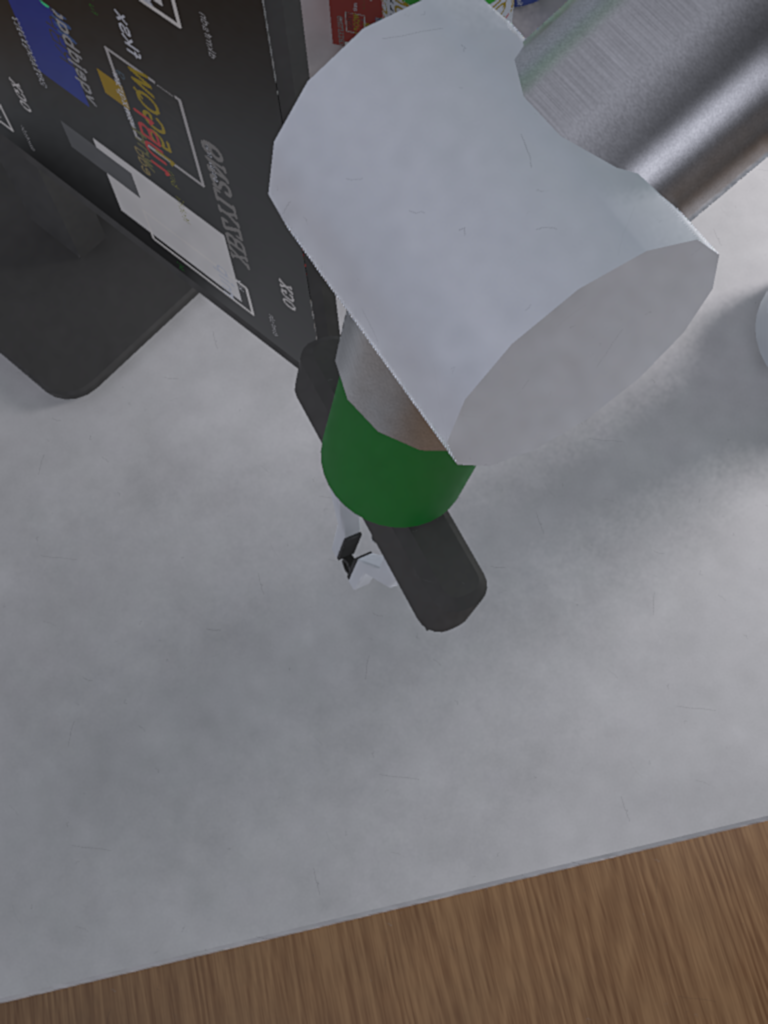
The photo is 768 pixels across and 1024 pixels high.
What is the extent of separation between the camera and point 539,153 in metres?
0.27

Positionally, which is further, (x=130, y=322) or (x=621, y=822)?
(x=130, y=322)

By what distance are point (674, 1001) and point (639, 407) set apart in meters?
0.93

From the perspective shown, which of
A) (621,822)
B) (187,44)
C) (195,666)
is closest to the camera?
(187,44)

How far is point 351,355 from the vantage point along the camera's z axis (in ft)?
1.16

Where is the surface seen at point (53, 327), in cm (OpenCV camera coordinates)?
(-23.6, -13.2, 75.9)

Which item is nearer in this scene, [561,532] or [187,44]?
[187,44]

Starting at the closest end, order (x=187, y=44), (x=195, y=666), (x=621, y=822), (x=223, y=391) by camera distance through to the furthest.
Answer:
(x=187, y=44)
(x=621, y=822)
(x=195, y=666)
(x=223, y=391)

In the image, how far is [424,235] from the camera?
0.28 metres

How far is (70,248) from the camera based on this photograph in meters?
0.78

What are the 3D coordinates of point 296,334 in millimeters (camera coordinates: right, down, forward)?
(-46, -93, 556)

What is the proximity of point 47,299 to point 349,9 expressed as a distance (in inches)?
12.83

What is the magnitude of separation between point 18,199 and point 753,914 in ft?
3.94

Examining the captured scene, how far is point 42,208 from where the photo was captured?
2.466 feet

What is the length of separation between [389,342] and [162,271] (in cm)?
51.9

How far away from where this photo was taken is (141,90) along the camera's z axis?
1.517 ft

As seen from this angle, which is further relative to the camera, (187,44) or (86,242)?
(86,242)

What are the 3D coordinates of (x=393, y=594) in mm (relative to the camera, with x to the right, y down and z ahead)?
(6, 54, 690)

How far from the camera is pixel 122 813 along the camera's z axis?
64.2cm

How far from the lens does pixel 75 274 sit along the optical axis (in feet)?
2.54

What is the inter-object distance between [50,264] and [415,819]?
0.47m

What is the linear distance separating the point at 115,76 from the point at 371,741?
1.304 feet

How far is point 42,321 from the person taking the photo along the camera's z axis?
76.1cm
